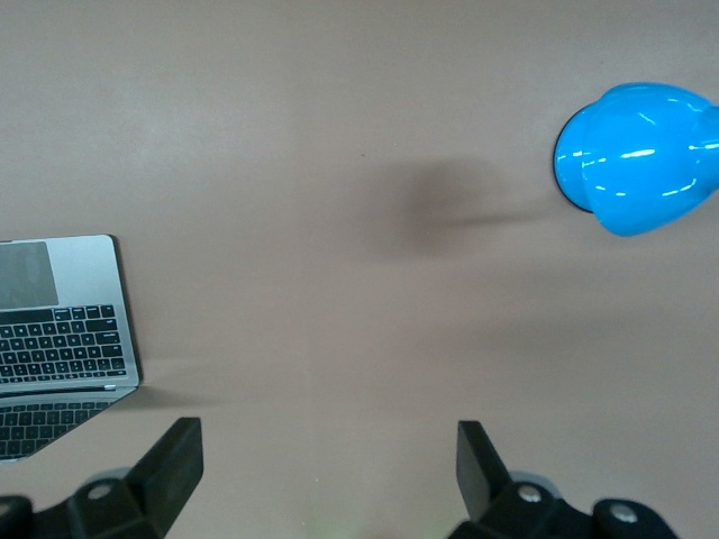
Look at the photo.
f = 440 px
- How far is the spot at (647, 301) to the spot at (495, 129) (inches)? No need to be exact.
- Around 12 inches, point to point.
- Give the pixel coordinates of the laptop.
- (66, 326)
